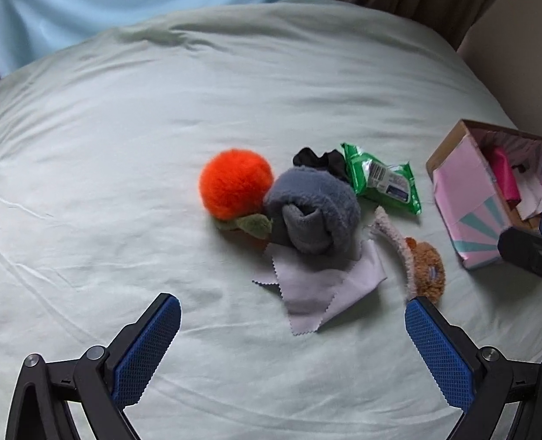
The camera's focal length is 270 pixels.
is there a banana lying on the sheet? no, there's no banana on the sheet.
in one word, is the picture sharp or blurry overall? sharp
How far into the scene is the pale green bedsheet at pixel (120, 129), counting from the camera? Approx. 32.2 cm
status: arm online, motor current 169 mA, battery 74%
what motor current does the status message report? the motor current is reported as 169 mA.
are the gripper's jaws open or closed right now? the gripper is open, with its two padded fingers spread wide apart.
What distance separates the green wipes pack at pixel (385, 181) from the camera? Approx. 28.3 cm
